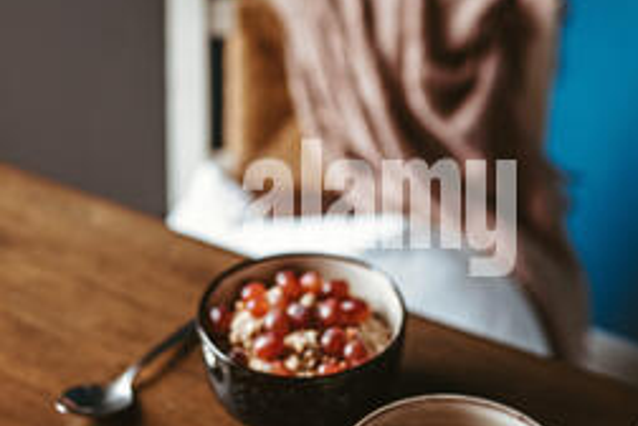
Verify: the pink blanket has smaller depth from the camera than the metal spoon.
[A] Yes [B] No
B
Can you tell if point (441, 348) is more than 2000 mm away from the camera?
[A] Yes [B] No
B
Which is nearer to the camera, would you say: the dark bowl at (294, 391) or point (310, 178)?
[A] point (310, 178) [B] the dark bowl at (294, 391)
B
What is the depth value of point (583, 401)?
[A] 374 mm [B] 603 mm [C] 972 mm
C
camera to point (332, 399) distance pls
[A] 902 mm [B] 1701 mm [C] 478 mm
A
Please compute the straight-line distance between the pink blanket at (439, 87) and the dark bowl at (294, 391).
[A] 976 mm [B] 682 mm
B
